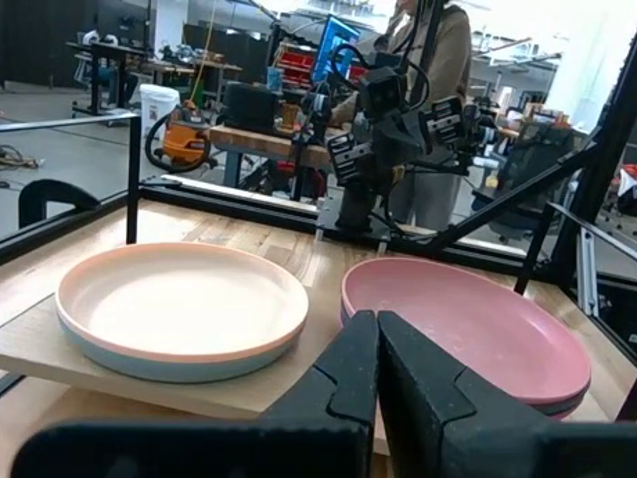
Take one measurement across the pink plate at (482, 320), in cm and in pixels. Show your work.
True size ≈ 20.0 cm
Opposite edges: (356, 266), (589, 382)
Apparent size = √((589 - 356)² + (382 - 266)²) = 260 px
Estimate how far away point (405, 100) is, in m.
0.595
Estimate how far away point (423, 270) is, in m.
0.436
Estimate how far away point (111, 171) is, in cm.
355.7
